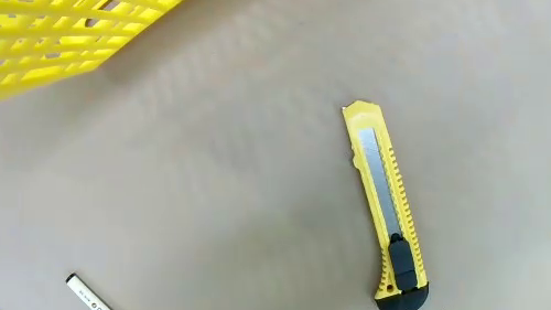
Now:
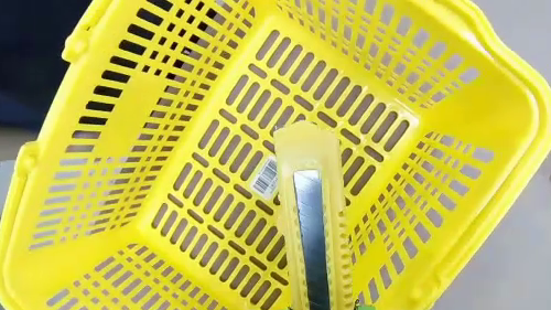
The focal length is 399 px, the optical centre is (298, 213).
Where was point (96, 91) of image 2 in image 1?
out of view
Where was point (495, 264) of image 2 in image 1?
[485, 100]
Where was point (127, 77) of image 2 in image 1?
out of view
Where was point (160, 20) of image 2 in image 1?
out of view
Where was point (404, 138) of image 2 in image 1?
out of view
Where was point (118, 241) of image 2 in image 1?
out of view
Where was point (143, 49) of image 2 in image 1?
out of view
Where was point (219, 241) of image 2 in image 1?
out of view
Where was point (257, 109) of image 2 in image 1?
out of view
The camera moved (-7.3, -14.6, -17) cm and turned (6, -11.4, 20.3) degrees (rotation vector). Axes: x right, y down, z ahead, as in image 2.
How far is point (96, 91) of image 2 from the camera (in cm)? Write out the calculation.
Match in image 1: out of view, so can't triangulate
Estimated depth ~ 24.2 cm
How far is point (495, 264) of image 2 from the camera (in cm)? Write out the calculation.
Match in image 1: (485, 100)
Lens distortion: too large to triangulate
Estimated depth ~ 38.1 cm
